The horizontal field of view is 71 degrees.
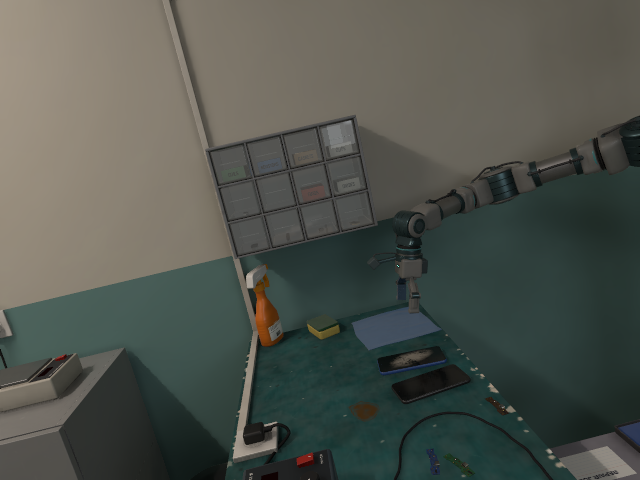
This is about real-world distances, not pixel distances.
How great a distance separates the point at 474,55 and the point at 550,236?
61.5cm

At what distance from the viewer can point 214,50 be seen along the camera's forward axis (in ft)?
4.128

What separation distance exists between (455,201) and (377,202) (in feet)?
0.854

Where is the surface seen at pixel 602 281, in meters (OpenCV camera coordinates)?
(0.935, 0.137, 1.491)

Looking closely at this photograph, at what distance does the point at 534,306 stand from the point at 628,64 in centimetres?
79.2

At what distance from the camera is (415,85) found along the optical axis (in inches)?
51.99

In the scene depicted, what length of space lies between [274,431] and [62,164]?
96.3 cm

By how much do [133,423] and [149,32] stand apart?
1.118 meters

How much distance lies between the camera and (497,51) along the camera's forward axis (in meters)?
1.320

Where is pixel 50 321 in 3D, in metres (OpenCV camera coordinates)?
(-0.819, 0.248, 1.369)

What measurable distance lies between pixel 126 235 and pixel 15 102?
0.462 meters

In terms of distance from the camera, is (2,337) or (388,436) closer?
(388,436)

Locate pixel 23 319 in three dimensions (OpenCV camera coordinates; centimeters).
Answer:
(-89.6, 24.0, 136.1)

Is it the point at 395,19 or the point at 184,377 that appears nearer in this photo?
the point at 395,19

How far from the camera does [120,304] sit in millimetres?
1376

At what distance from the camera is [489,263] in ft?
4.746

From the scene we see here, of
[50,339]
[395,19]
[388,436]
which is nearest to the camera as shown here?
[388,436]

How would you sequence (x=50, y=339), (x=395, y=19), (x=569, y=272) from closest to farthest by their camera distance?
(x=395, y=19)
(x=50, y=339)
(x=569, y=272)

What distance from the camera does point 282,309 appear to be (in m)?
1.421

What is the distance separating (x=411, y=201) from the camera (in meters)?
1.387

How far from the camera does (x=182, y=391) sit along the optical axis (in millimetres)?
1447

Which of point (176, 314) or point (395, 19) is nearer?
point (395, 19)

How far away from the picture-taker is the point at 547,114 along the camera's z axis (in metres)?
1.368
